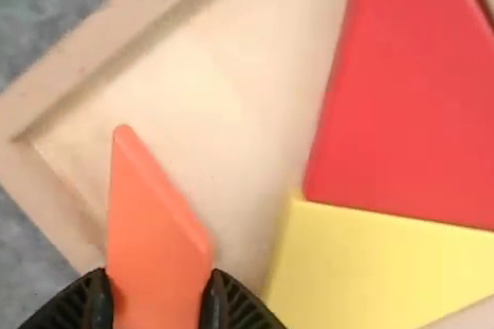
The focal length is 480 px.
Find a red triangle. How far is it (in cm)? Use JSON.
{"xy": [410, 84], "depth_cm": 10.4}
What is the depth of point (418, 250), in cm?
11.8
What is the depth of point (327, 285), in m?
0.125
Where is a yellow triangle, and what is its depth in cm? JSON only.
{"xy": [383, 274], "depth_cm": 12.2}
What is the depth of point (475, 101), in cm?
10.4
